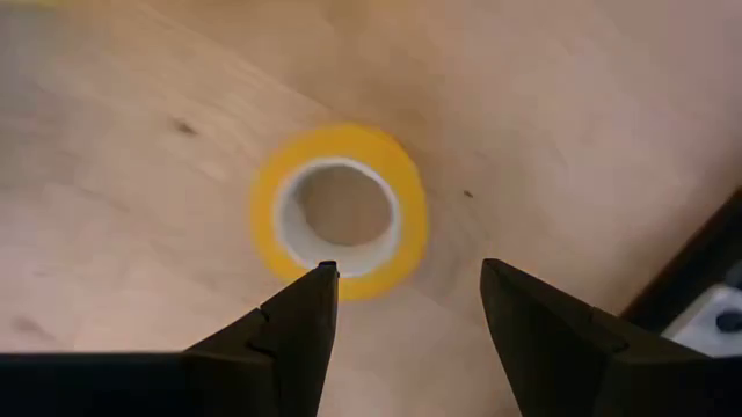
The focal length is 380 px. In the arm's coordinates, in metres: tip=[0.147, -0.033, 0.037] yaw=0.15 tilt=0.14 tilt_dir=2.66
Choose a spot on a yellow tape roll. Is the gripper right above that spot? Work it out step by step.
Yellow tape roll: at (340, 209)
Spot straight below the gripper: (409, 249)
Error right in the picture ≈ -0.029 m
Error up in the picture ≈ 0.006 m
Picture right, in the arm's axes = (cos(yaw), sin(yaw)) = (cos(0.15), sin(0.15)) = (0.989, 0.149)
Picture up, in the arm's axes = (-sin(yaw), cos(yaw)) = (-0.149, 0.989)
Move = error right · picture right + error up · picture up = -0.029 · (0.989, 0.149) + 0.006 · (-0.149, 0.989) = (-0.030, 0.002) m
New position = tip + move = (0.147, -0.033) + (-0.030, 0.002) = (0.117, -0.031) m
Length of the move = √((-0.030)² + 0.002²) = 0.030 m
Lined up (within 0.02 m)? 0.030 ≥ 0.02, so no
